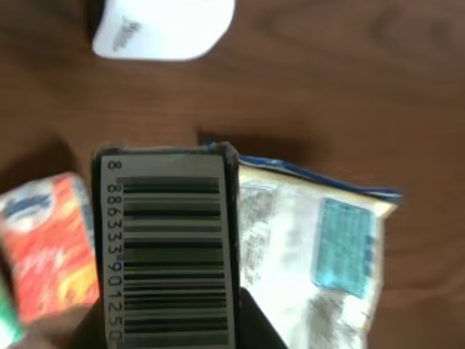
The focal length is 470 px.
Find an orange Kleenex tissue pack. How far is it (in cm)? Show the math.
Position in the image: (41, 222)
Opposite edges: (30, 182), (67, 309)
Span in pixels = sqrt((67 - 30)^2 + (309 - 182)^2) = 132 px
Real span ≈ 7.4 cm
Distance = focal length * real span / span in pixels = 470 * 7.4 / 132 = 26.3 cm
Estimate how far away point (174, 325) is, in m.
0.072
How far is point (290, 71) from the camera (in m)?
0.400
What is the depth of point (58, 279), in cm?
25.9
